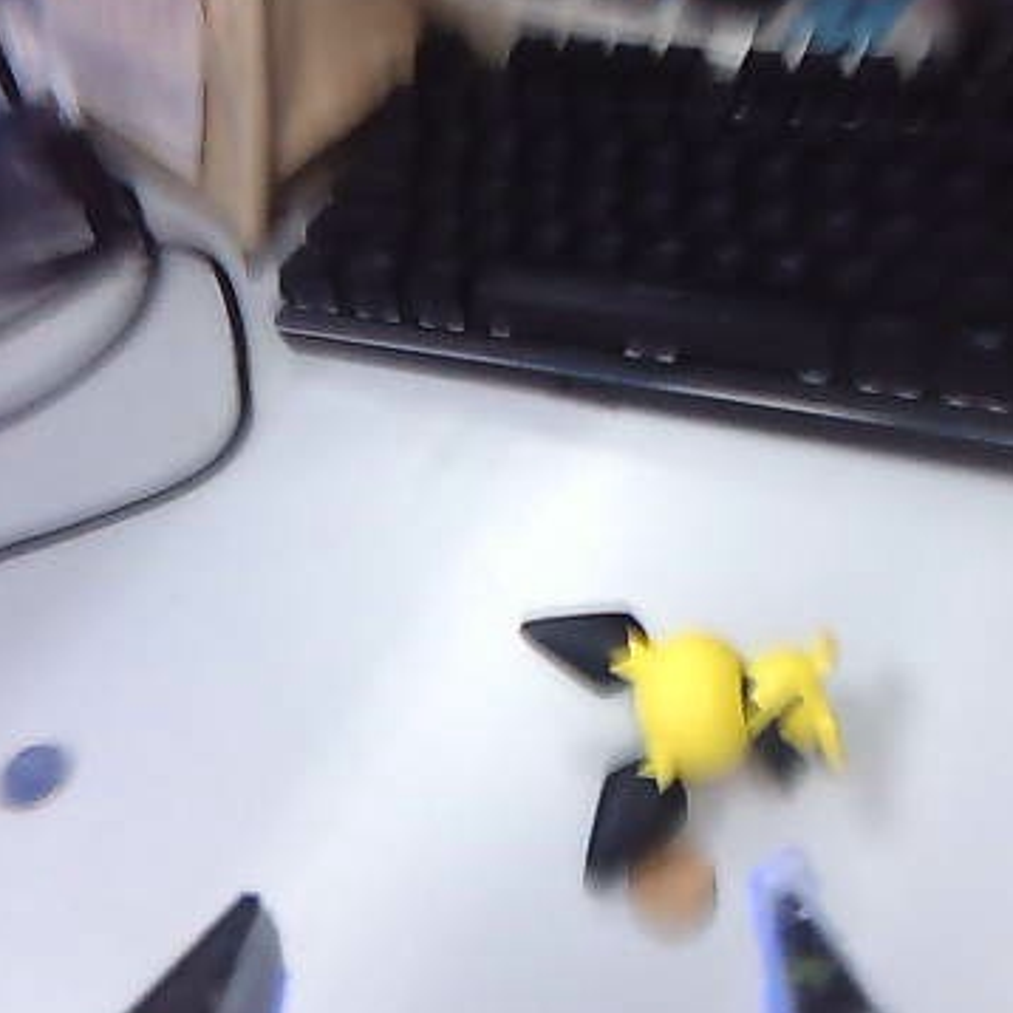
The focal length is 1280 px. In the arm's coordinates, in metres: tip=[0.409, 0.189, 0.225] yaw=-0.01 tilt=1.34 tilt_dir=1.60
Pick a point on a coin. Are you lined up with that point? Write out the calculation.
Coin: pixel (674, 889)
Where the gripper would land, going straight down: below the image
Error right in the image ≈ -0.015 m
Error up in the image ≈ 0.090 m
Image right, in the arm's axes = (cos(yaw), sin(yaw)) = (cos(-0.01), sin(-0.01)) = (1.000, -0.010)
Image up, in the arm's axes = (-sin(yaw), cos(yaw)) = (0.010, 1.000)
Move = error right × image right + error up × image up = -0.015 × (1.000, -0.010) + 0.090 × (0.010, 1.000) = (-0.014, 0.090) m
New position = tip + move = (0.409, 0.189) + (-0.014, 0.090) = (0.395, 0.279) m
Distance to move = √((-0.014)² + 0.090²) = 0.091 m
Lined up (within 0.02 m)? 0.091 ≥ 0.02, so no
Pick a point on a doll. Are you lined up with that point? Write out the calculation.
Doll: pixel (711, 694)
Where the gripper would land, going straight down: below the image
Error right in the image ≈ -0.003 m
Error up in the image ≈ 0.124 m
Image right, in the arm's axes = (cos(yaw), sin(yaw)) = (cos(-0.01), sin(-0.01)) = (1.000, -0.010)
Image up, in the arm's axes = (-sin(yaw), cos(yaw)) = (0.010, 1.000)
Move = error right × image right + error up × image up = -0.003 × (1.000, -0.010) + 0.124 × (0.010, 1.000) = (-0.002, 0.124) m
New position = tip + move = (0.409, 0.189) + (-0.002, 0.124) = (0.407, 0.313) m
Distance to move = √((-0.002)² + 0.124²) = 0.124 m
Lined up (within 0.02 m)? 0.124 ≥ 0.02, so no
